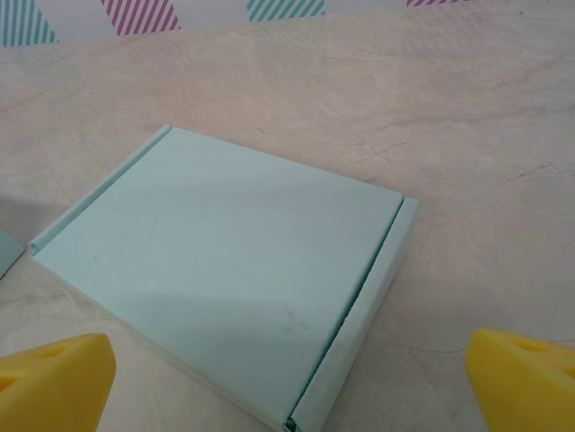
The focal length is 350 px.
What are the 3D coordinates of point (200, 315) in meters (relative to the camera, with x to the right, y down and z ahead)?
(-0.031, 0.036, 0.131)

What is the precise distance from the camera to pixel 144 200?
176 mm

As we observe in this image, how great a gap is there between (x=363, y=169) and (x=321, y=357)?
0.137m

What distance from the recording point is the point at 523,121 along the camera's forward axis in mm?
229

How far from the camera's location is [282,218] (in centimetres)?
15.4

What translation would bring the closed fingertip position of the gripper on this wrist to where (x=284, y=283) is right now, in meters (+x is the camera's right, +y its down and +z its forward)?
(-0.001, -0.010, 0.041)

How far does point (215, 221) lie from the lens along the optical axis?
0.159 m

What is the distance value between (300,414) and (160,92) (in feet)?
0.996

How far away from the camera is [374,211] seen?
14.8 cm

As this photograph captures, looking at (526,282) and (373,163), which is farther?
(373,163)

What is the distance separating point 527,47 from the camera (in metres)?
0.280

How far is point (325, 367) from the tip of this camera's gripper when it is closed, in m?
0.027

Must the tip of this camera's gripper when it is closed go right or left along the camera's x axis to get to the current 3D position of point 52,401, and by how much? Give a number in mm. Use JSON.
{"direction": "left", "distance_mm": 48}

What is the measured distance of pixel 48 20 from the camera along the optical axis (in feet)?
1.446

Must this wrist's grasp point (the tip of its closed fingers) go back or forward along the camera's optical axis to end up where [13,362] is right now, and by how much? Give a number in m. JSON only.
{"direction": "back", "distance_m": 0.019}

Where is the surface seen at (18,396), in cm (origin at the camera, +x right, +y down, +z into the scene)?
(-4.8, 3.2, 6.3)

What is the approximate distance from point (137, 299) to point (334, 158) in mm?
149

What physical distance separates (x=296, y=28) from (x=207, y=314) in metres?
0.330

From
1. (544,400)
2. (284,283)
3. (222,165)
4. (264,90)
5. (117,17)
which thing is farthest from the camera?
(117,17)

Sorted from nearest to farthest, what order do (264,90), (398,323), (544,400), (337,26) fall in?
(544,400), (398,323), (264,90), (337,26)

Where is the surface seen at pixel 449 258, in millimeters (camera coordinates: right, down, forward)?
(83, 21, 176)

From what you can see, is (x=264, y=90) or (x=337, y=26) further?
(x=337, y=26)

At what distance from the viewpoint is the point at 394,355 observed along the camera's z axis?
15.2cm

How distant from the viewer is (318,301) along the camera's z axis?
0.416 ft

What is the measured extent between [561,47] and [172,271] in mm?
329

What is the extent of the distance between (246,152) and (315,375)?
0.116 metres

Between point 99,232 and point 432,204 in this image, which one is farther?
point 432,204
